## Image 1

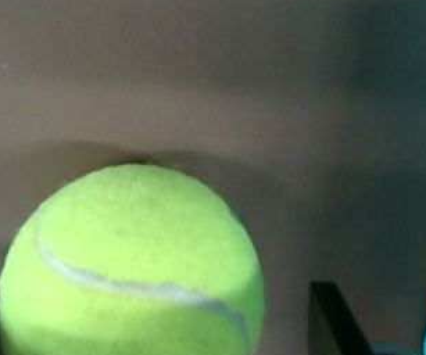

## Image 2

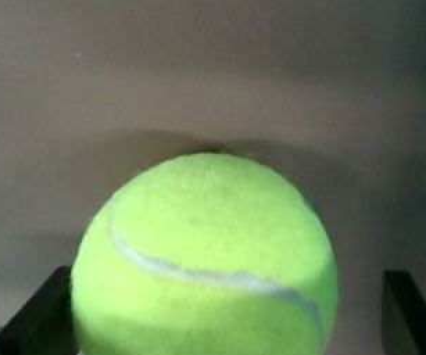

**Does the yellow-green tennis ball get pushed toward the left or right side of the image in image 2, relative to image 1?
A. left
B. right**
B

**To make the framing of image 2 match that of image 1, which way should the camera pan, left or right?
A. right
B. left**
A

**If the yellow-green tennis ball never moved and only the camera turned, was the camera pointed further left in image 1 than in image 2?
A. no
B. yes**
A

